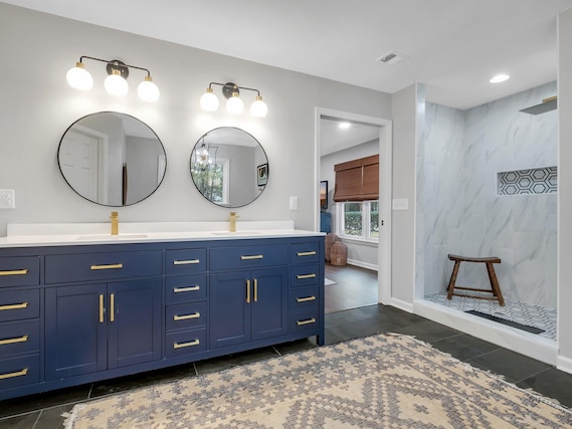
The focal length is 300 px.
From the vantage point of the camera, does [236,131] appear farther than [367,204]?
No

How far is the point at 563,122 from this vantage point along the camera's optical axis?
2071 millimetres

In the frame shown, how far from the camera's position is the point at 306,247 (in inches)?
94.4

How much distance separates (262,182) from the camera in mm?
2790

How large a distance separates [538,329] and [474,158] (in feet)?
7.34

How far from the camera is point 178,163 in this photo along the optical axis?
246 centimetres

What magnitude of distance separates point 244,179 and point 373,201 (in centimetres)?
380

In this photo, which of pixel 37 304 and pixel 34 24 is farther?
pixel 34 24

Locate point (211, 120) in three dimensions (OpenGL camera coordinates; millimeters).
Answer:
(-650, 825, -2584)

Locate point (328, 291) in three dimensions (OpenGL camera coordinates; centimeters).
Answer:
(58, -107, -411)

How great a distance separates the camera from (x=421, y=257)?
3.27 m

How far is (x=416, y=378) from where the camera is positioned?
6.30 ft

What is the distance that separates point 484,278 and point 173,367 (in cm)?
384

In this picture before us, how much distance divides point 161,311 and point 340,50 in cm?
250

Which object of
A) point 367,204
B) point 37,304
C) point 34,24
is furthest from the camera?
point 367,204

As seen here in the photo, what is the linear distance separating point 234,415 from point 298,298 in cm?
96

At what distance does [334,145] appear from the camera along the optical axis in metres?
5.98

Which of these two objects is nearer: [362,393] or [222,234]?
[362,393]

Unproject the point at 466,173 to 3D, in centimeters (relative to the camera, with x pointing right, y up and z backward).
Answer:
(245, 56, -406)

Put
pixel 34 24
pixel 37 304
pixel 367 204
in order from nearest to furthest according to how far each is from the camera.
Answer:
pixel 37 304, pixel 34 24, pixel 367 204

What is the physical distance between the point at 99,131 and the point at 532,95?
4.43m

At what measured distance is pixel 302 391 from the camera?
1.77 metres

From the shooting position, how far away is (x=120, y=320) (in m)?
1.79
